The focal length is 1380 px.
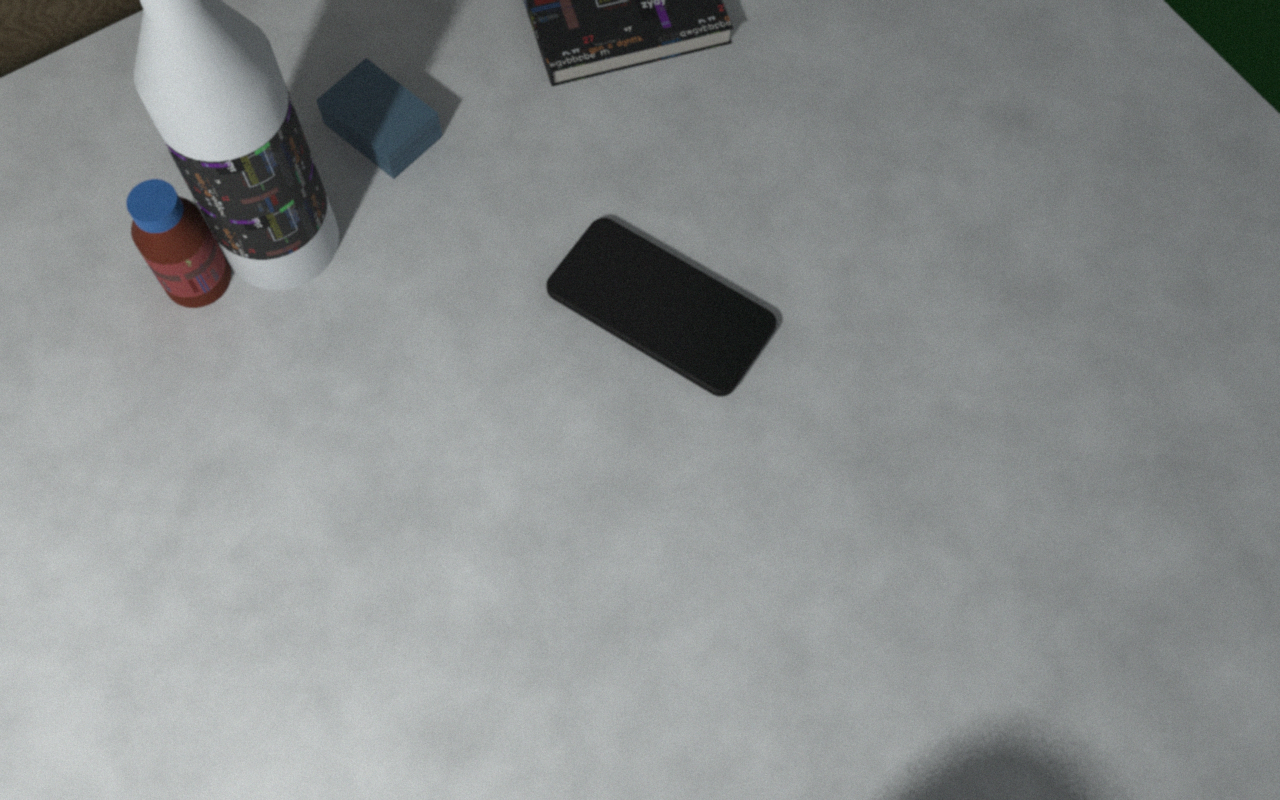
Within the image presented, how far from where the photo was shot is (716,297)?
2.951 feet

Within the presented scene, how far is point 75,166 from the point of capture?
3.109ft

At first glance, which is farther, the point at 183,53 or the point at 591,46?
the point at 591,46

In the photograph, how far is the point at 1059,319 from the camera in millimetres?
904

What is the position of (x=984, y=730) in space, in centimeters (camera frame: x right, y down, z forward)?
(19.9, 19.0, 79.5)

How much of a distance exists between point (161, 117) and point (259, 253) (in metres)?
0.138

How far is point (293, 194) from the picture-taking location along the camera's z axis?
0.831 m

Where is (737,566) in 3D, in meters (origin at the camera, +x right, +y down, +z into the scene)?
(0.059, 0.101, 0.834)

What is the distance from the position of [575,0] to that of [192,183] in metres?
0.324

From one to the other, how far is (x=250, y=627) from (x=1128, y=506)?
0.538m

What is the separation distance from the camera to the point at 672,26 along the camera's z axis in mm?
978

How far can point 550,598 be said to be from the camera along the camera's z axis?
0.825 m

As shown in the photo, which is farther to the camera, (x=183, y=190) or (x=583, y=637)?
(x=183, y=190)

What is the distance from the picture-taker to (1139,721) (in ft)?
2.616

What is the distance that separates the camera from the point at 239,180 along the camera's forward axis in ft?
2.597

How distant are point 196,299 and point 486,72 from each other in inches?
10.24

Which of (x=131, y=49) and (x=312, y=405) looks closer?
(x=312, y=405)
